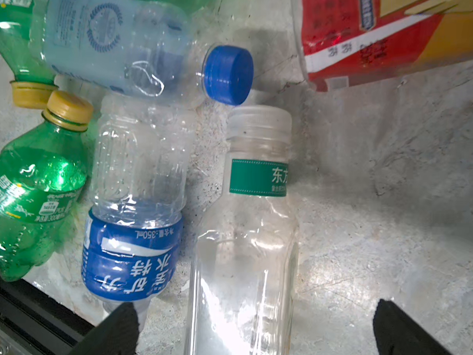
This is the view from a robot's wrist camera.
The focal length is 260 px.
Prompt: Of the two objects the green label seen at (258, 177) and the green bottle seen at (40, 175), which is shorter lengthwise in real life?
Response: green label

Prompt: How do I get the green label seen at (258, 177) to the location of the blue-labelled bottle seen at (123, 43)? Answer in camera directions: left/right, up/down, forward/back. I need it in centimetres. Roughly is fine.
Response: left: 8 / up: 7 / forward: 1

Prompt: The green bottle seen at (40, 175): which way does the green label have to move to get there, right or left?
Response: left

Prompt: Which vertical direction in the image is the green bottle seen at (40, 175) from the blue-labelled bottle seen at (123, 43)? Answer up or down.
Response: down

